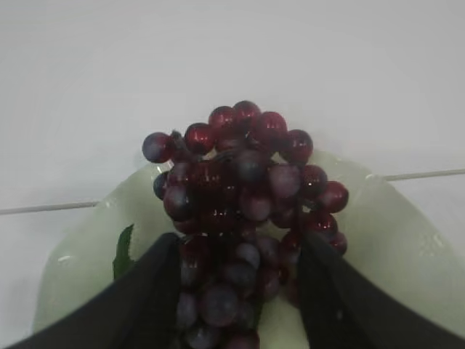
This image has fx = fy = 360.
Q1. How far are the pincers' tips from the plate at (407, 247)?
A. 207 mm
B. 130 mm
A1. B.

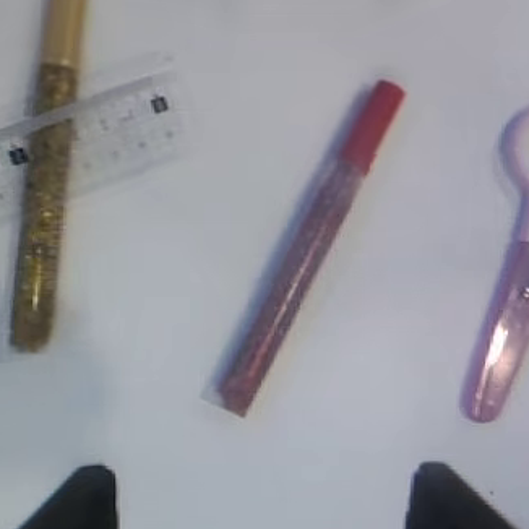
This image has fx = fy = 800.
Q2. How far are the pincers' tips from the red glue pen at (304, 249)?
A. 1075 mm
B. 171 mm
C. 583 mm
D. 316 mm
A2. B.

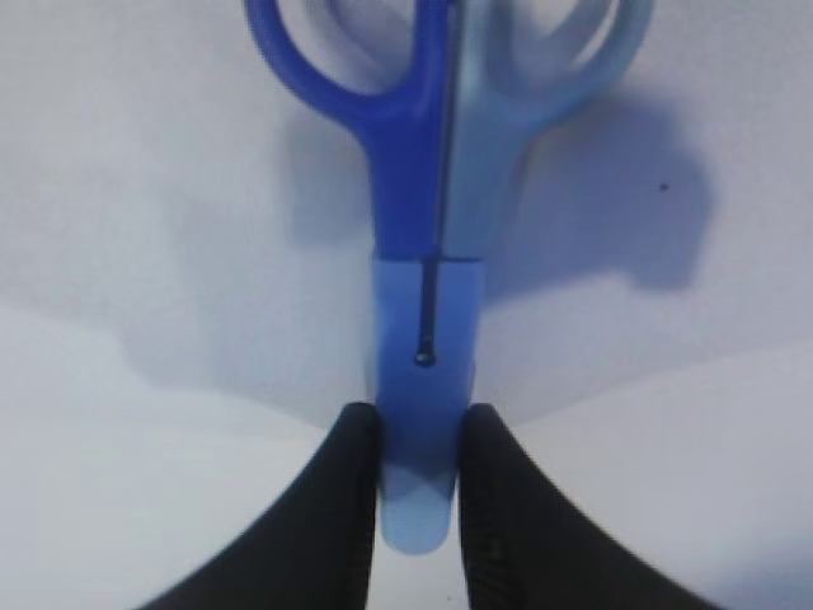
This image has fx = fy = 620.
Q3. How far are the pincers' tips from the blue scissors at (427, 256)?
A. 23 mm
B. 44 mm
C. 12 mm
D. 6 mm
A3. B.

